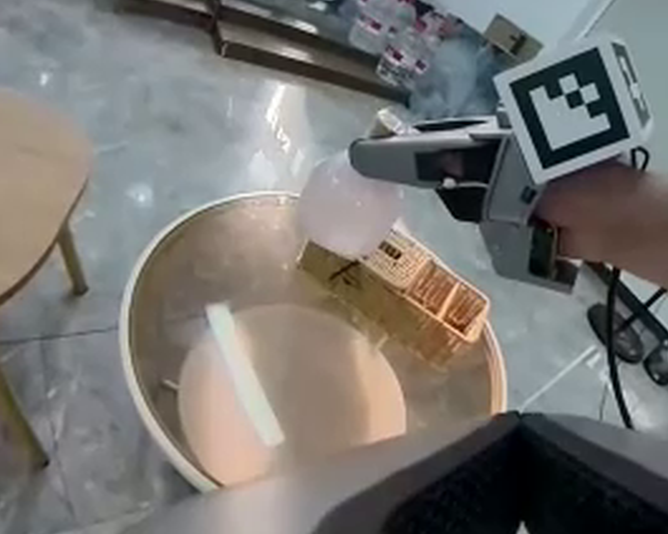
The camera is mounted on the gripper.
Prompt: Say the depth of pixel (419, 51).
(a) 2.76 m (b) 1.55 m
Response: (a)

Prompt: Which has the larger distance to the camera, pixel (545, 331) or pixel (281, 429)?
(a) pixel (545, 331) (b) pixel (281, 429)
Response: (a)

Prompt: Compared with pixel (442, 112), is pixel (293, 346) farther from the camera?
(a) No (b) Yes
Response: (a)

